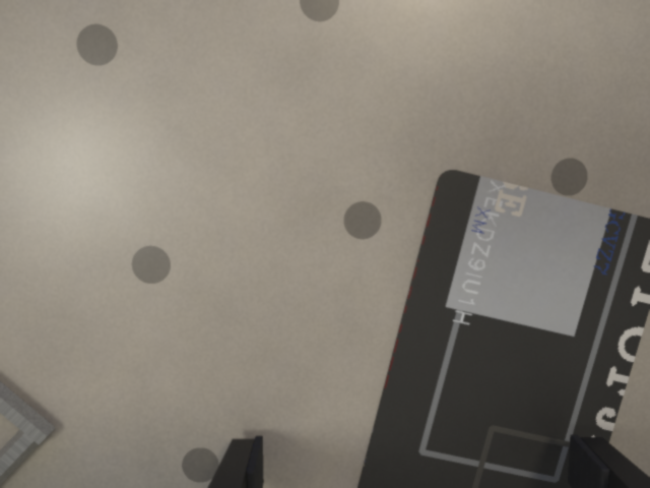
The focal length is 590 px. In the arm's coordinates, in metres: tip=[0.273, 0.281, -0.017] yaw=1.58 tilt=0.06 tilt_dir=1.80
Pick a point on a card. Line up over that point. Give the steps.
Card: at (509, 338)
Where the gripper would land: (411, 448)
Gap right in the picture ≈ 0.021 m
Gap up in the picture ≈ 0.026 m
Picture right, in the arm's axes = (cos(yaw), sin(yaw)) = (cos(1.58), sin(1.58)) = (-0.009, 1.000)
Picture up, in the arm's axes = (-sin(yaw), cos(yaw)) = (-1.000, -0.009)
Move = gap right × picture right + gap up × picture up = 0.021 × (-0.009, 1.000) + 0.026 × (-1.000, -0.009) = (-0.026, 0.021) m
Goal = tip + move = (0.273, 0.281) + (-0.026, 0.021) = (0.247, 0.302) m
Length of the move = √((-0.026)² + 0.021²) = 0.033 m
Lined up before the move (within 0.02 m)? 0.033 ≥ 0.02, so no
